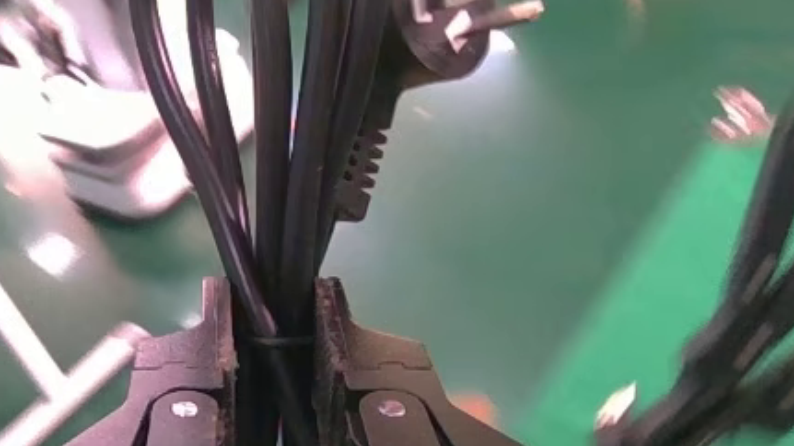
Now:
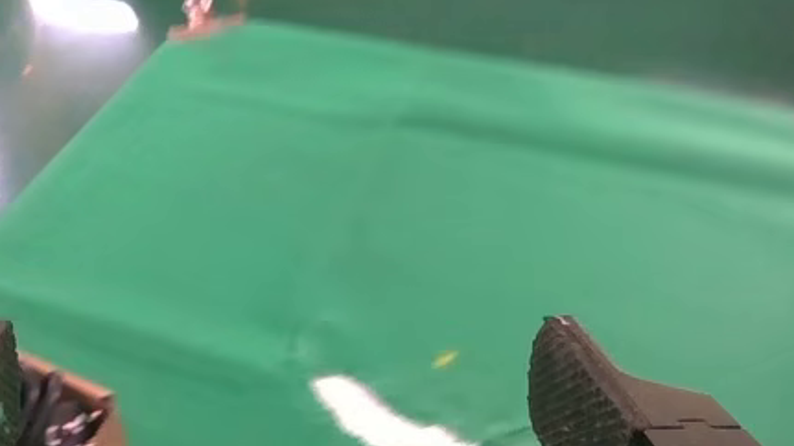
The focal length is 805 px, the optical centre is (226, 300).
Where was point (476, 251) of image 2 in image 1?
out of view
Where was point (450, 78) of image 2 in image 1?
out of view
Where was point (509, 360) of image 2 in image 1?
out of view
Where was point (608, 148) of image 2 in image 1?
out of view
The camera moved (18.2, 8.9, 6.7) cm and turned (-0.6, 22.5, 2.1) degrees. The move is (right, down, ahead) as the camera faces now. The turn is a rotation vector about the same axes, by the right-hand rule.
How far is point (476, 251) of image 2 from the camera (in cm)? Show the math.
In image 1: out of view, so can't triangulate
Depth ≈ 54.7 cm
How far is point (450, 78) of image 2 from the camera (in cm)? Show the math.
In image 1: out of view, so can't triangulate
Depth ≈ 69.2 cm
